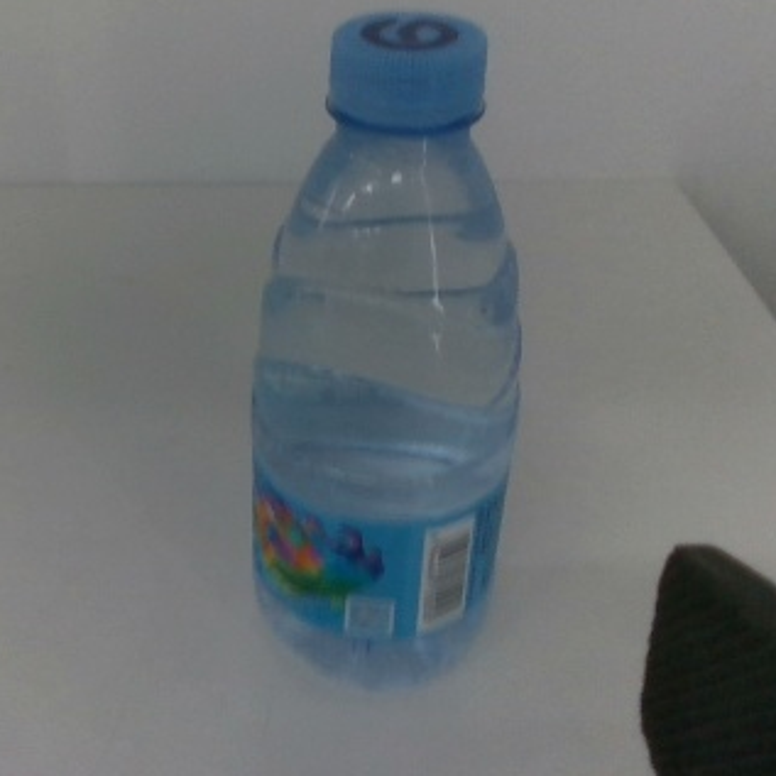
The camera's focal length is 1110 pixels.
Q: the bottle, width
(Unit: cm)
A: Approx. 6.3 cm.
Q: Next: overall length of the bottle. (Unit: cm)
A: Approx. 16.9 cm.
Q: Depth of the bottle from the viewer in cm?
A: Approx. 24.9 cm.
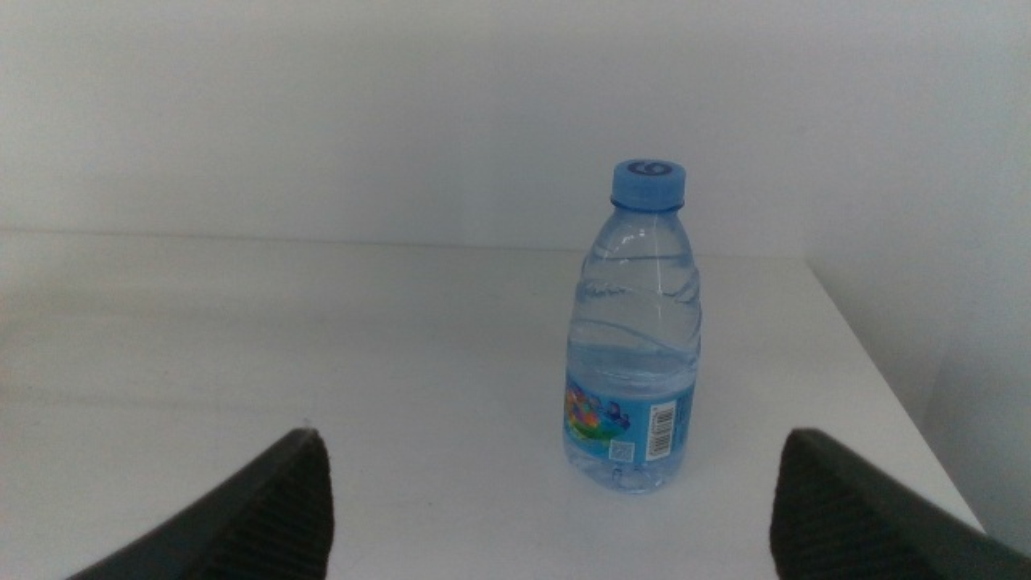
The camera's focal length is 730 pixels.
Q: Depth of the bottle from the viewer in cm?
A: Approx. 34.2 cm.
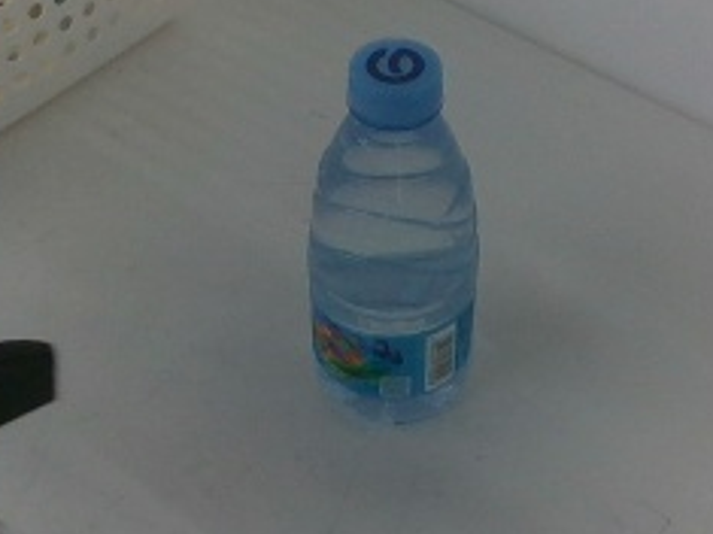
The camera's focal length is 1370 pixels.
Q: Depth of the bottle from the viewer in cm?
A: Approx. 47.9 cm.
